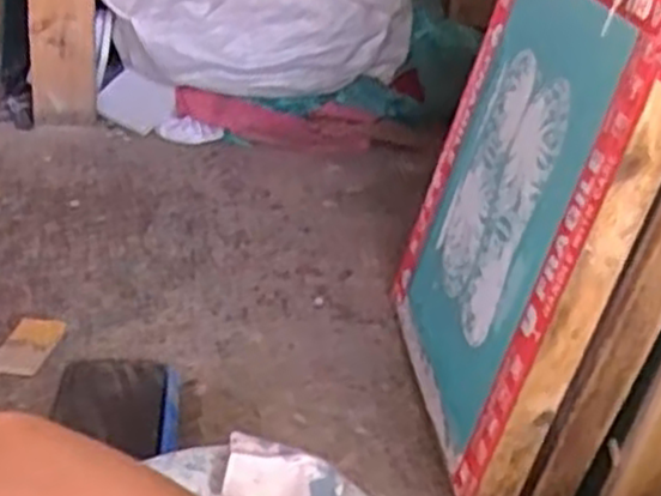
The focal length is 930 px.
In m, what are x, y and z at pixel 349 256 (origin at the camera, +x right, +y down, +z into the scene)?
(0.024, 0.011, 1.206)

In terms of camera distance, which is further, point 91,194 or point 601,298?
point 91,194

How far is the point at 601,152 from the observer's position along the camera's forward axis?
2.278 feet

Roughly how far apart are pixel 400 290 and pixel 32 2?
760mm

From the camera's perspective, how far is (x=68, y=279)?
42.84 inches

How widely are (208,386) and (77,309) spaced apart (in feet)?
0.636

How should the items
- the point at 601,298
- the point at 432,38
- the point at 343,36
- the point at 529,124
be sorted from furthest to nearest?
the point at 432,38
the point at 343,36
the point at 529,124
the point at 601,298

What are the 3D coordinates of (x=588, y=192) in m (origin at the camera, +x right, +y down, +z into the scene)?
(0.192, -0.042, 0.702)

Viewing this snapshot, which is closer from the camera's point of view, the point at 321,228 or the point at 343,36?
the point at 321,228

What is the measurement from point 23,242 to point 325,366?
1.371 feet

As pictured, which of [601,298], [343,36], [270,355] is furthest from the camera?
[343,36]

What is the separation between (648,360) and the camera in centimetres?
72.8

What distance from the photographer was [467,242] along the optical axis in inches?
36.34

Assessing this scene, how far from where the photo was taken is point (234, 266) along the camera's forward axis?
3.782ft

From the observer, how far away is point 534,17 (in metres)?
0.892

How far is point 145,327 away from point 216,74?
0.522 meters

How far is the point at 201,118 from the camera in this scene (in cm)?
147.4

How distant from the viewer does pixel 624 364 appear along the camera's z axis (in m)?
0.732

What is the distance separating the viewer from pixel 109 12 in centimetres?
144.8

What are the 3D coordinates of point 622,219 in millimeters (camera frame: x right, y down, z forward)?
(212, -21, 689)

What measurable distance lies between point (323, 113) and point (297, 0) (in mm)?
198

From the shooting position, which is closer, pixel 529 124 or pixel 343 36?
pixel 529 124

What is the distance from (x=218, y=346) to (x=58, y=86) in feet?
2.078
